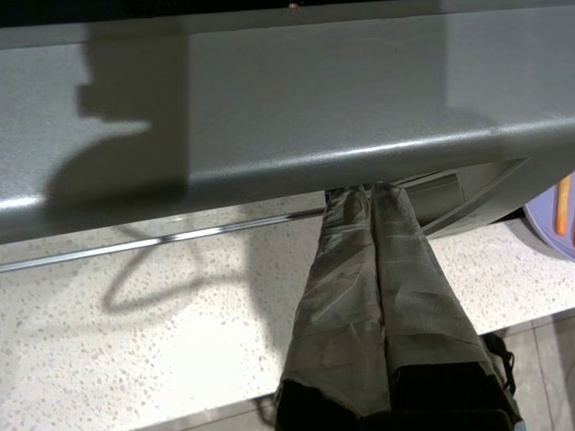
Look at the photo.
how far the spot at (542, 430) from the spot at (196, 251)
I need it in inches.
56.8
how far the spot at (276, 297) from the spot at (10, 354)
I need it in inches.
8.0
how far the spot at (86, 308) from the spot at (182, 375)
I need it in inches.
3.6
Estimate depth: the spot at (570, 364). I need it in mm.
1328
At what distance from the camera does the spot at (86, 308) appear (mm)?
353
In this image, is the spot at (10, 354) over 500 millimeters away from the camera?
No
